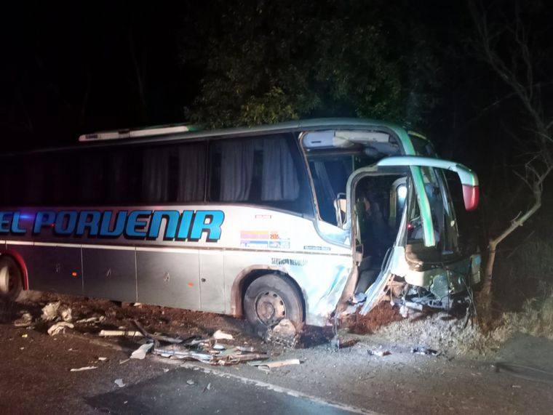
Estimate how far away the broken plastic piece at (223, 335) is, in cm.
773.0
